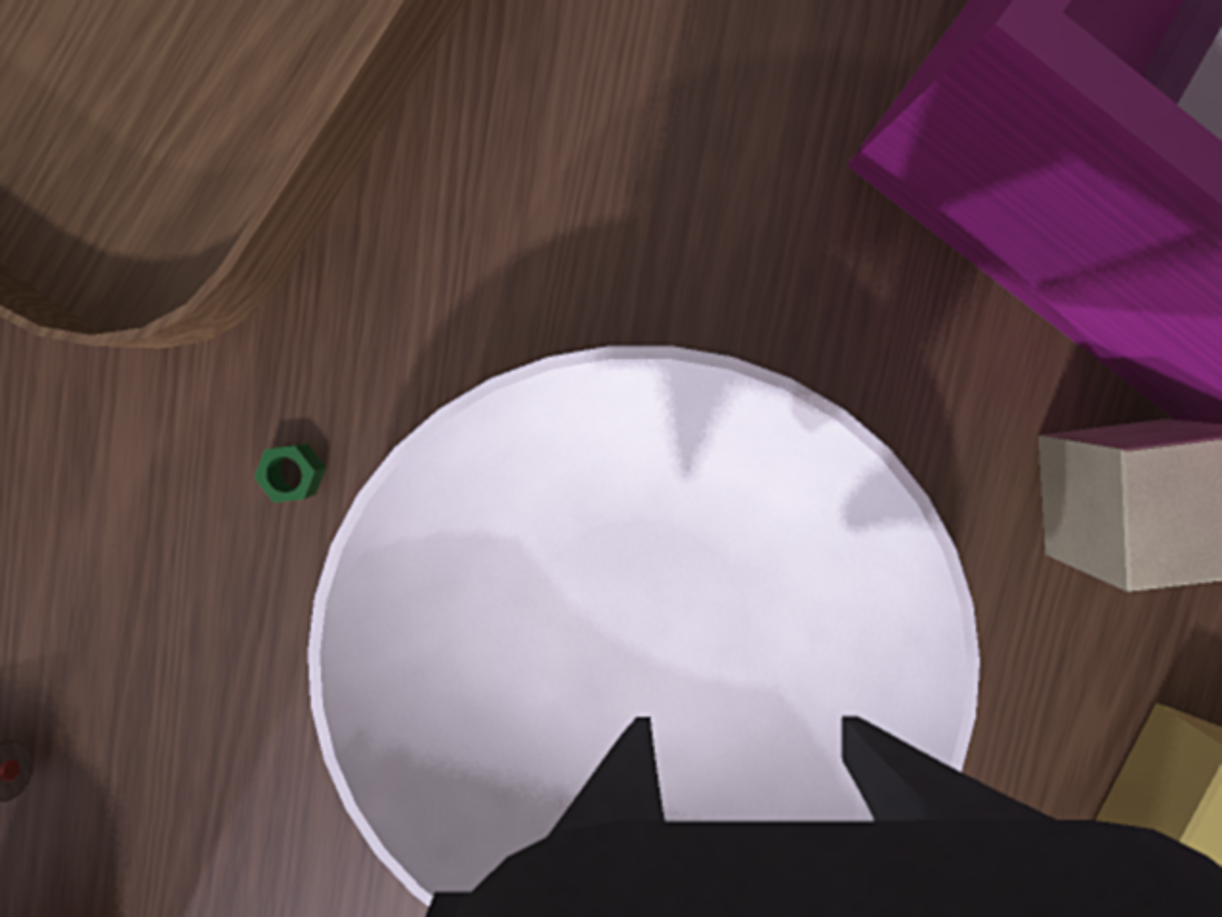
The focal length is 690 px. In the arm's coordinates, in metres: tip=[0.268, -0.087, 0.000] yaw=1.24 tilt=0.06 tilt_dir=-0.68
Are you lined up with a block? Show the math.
Block: pixel (1135, 501)
Spot straight below the gripper: (715, 635)
Offset right in the picture ≈ 0.099 m
Offset up in the picture ≈ 0.047 m
Picture right, in the arm's axes = (cos(yaw), sin(yaw)) = (cos(1.24), sin(1.24)) = (0.325, 0.946)
Picture up, in the arm's axes = (-sin(yaw), cos(yaw)) = (-0.946, 0.325)
Move = offset right × picture right + offset up × picture up = 0.099 × (0.325, 0.946) + 0.047 × (-0.946, 0.325) = (-0.012, 0.109) m
New position = tip + move = (0.268, -0.087) + (-0.012, 0.109) = (0.256, 0.022) m
Distance to move = √((-0.012)² + 0.109²) = 0.110 m
Lined up (within 0.02 m)? 0.110 ≥ 0.02, so no
